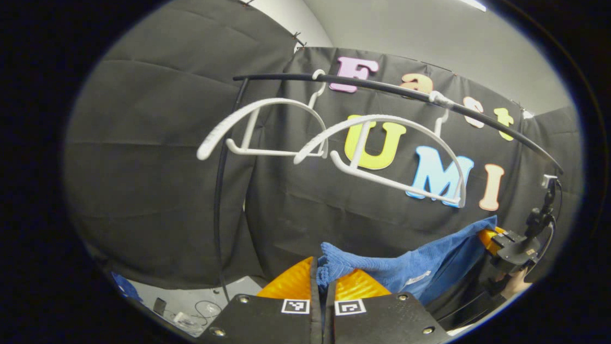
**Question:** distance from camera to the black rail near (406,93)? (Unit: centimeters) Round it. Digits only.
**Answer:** 23

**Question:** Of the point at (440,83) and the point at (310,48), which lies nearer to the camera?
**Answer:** point at (440,83)

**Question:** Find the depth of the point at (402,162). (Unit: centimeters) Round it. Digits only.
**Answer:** 82

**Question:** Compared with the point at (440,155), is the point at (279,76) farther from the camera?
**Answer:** No.

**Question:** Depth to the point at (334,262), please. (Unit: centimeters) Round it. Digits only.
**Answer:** 11

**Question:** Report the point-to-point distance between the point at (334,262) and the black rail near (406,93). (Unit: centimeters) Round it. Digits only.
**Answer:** 30

